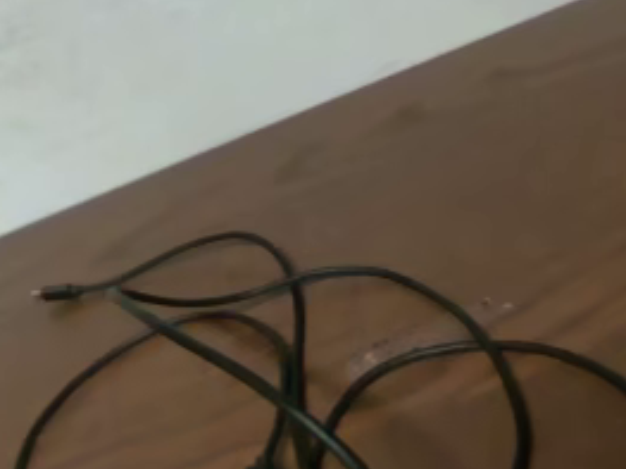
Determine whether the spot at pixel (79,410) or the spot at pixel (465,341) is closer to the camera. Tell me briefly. The spot at pixel (465,341), by the look of it.
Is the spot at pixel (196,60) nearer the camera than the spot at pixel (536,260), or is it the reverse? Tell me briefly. The spot at pixel (536,260).
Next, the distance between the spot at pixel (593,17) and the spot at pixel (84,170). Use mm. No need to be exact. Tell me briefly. Approximately 412 mm.
